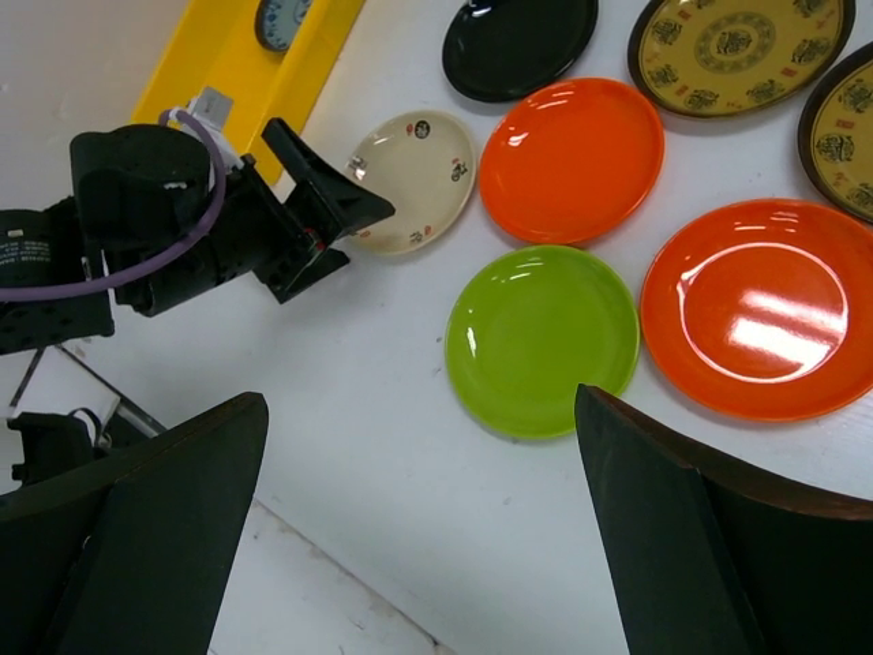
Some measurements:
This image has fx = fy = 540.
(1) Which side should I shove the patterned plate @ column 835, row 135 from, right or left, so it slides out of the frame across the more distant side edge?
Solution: right
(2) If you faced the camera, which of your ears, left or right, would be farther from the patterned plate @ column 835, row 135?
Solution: right
